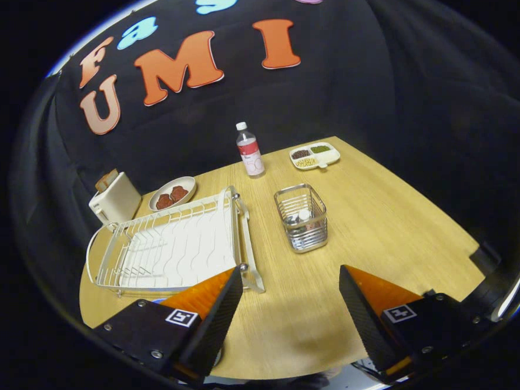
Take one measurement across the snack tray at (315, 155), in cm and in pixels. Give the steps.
Real size ≈ 15.8 cm
Edges: (292, 162), (338, 151)
Apparent size = √((338 - 292)² + (162 - 151)²) = 47 px
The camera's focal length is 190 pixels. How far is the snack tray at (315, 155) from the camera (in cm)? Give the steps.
Distance = focal length · real size / apparent size = 190 · 15.8 / 47 = 63.9 cm
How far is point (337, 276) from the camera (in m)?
0.265
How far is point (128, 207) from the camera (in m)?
0.514
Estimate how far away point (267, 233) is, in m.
0.378
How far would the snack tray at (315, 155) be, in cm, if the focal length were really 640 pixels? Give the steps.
Distance = focal length · real size / apparent size = 640 · 15.8 / 47 = 215.1 cm
